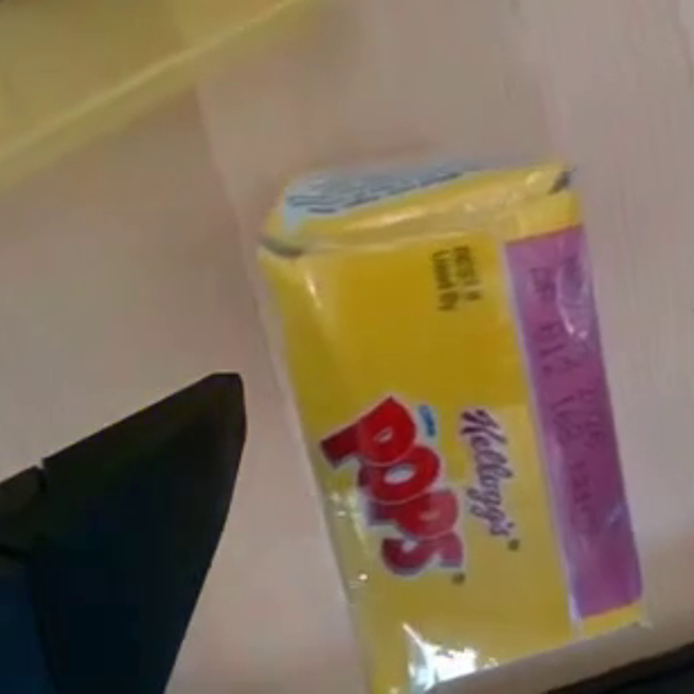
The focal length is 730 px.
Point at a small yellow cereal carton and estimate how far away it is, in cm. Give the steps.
Location: (424, 257)
Endpoints: (309, 448), (604, 374)
Span in pixels = sqrt((604 - 309)^2 + (448 - 374)^2) = 304 px
Physical span: about 4.0 cm
Distance from the camera = focal length * physical span / span in pixels = 730 * 4.0 / 304 = 9.6 cm
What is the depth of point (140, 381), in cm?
21.0
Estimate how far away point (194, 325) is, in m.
0.209
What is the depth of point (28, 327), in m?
0.203
